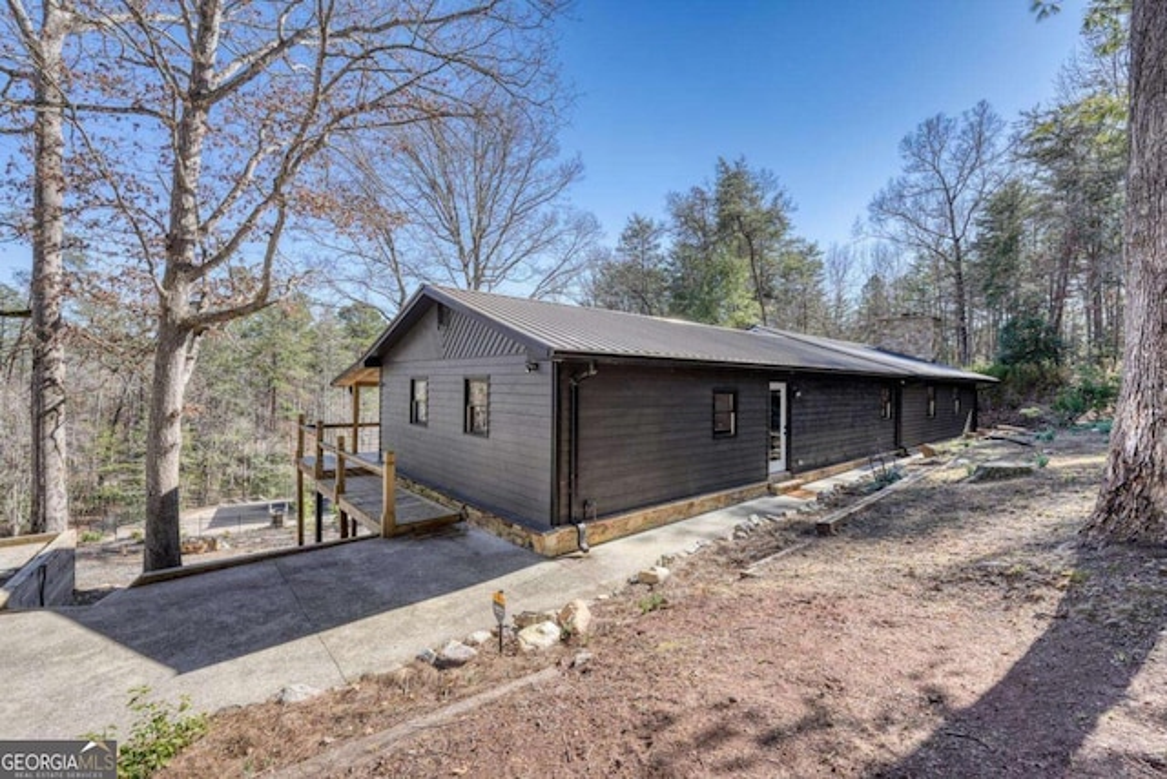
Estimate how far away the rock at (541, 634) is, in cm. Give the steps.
Edge pixels: (516, 643), (561, 630)
True size ≈ 33.8 cm
Apparent size = √((561 − 516)² + (643 − 630)²) = 47 px
Focal length ≈ 490 px
Distance from the camera = focal length × true size / apparent size = 490 × 33.8 / 47 = 352.4 cm
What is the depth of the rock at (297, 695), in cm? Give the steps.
Edge pixels: (277, 698), (321, 690)
True size ≈ 28.1 cm
Apparent size = √((321 − 277)² + (698 − 690)²) = 45 px
Distance from the camera = focal length × true size / apparent size = 490 × 28.1 / 45 = 306.0 cm
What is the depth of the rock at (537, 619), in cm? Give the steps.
Edge pixels: (513, 621), (557, 616)
True size ≈ 36.3 cm
Apparent size = √((557 − 513)² + (621 − 616)²) = 44 px
Distance from the camera = focal length × true size / apparent size = 490 × 36.3 / 44 = 404.2 cm
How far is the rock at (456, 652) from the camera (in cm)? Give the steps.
Edge pixels: (435, 656), (477, 651)
True size ≈ 29.5 cm
Apparent size = √((477 − 435)² + (656 − 651)²) = 42 px
Distance from the camera = focal length × true size / apparent size = 490 × 29.5 / 42 = 344.2 cm
